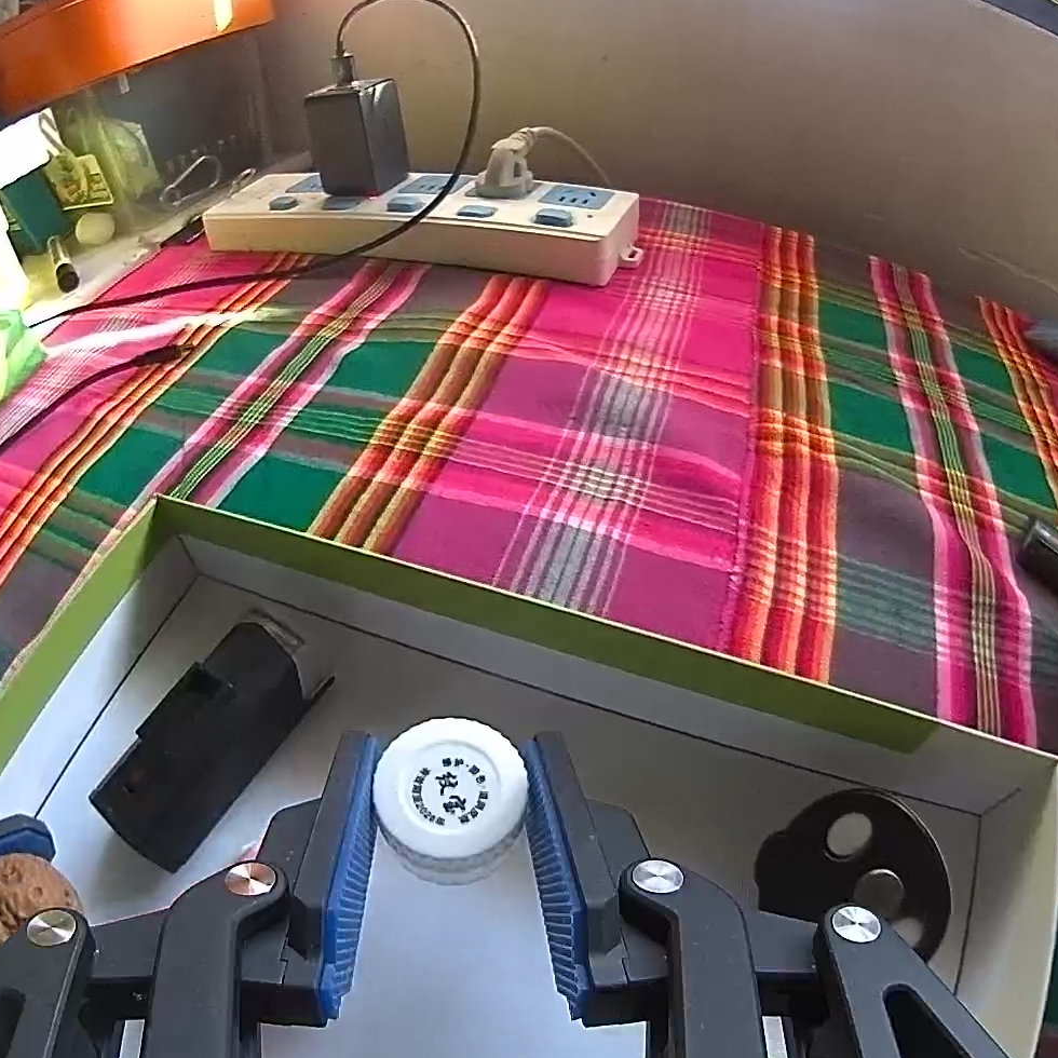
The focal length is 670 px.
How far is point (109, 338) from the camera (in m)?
0.307
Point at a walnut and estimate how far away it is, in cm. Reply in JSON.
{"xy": [18, 893], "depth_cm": 10.1}
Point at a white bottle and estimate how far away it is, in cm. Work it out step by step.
Position in the image: (450, 801)
Endpoints: (397, 855), (501, 734)
Apparent size = √((501 − 397)² + (855 − 734)²) = 160 px
Physical size ≈ 2.7 cm
Depth = focal length × physical size / apparent size = 670 × 2.7 / 160 = 11.3 cm
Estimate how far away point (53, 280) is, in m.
0.390
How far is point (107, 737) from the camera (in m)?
0.163
